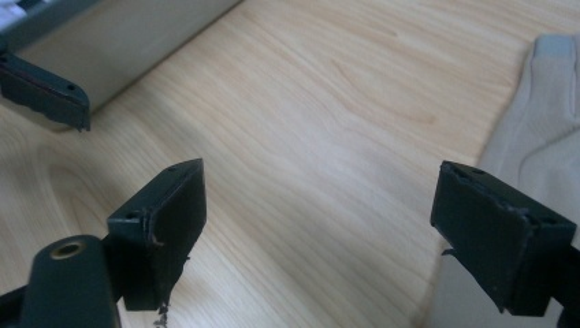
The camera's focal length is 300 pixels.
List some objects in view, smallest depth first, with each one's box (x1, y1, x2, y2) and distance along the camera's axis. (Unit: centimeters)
- gray cloth: [427, 36, 580, 328], 18.3 cm
- gray box: [1, 0, 241, 111], 23.0 cm

